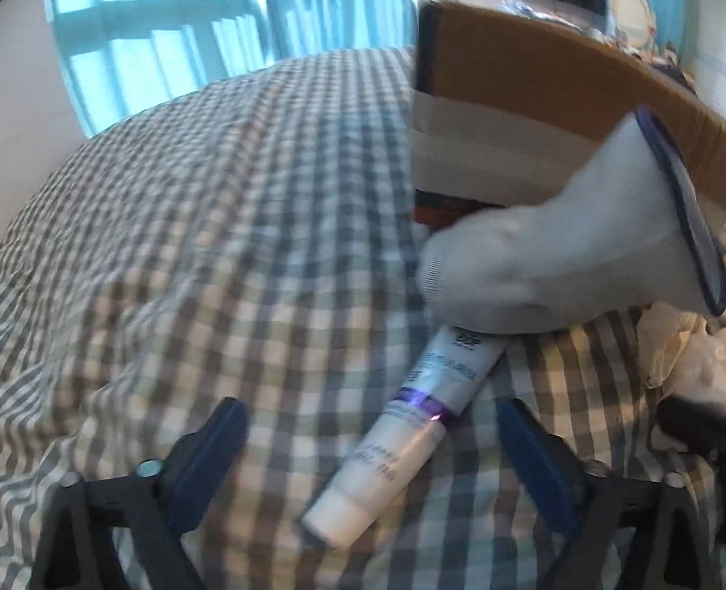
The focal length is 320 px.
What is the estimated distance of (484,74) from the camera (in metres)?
0.094

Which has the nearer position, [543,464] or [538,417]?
[543,464]

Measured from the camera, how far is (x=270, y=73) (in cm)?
37.9

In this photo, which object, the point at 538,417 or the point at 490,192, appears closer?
the point at 538,417

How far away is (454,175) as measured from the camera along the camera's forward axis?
13.4cm

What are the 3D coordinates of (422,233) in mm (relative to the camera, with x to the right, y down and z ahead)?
(33, -35, 177)

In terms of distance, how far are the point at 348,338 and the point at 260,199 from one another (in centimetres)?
12.1

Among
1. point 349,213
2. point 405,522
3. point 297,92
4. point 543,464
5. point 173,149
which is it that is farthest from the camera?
point 297,92

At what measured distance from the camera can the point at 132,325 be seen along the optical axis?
5.57 inches

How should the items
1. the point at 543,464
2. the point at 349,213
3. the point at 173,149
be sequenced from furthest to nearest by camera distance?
the point at 173,149 > the point at 349,213 > the point at 543,464

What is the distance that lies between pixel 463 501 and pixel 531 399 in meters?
0.050

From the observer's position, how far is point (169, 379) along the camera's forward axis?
0.118 metres

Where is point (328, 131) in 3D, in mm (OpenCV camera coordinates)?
(-30, -137, 246)

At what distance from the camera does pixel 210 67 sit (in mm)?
946

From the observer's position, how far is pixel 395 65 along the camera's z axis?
33.3cm

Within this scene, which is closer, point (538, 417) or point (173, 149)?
point (538, 417)

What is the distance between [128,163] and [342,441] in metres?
0.383

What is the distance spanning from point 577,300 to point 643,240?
36 mm

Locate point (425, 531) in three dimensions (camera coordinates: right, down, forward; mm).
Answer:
(22, 84, 91)

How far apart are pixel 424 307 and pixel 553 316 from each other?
0.064m

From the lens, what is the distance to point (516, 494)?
0.094 meters

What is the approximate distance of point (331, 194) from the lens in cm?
20.1

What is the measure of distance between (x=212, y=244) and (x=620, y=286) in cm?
18.9
